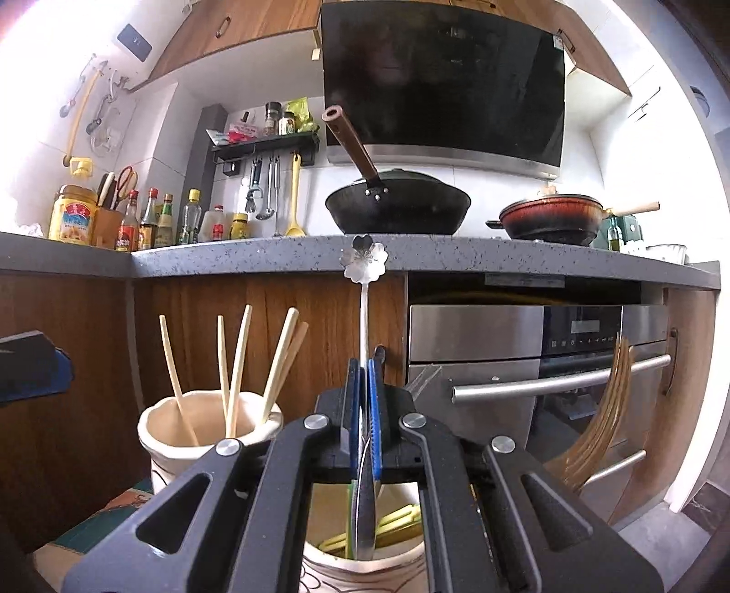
Operator: What's the camera's distance to the surface at (293, 175) (cm)? Number only.
Robot: 88.0
Operator: How do the grey counter at (456, 256) and the surface at (335, 148) compare, which is closer to the camera?
Robot: grey counter at (456, 256)
Operator: Point to a red pan, then give the depth in cm.
Robot: (548, 219), 54.4 centimetres
Operator: Point to the black wok, then give the depth in cm.
Robot: (397, 205), 53.9 centimetres
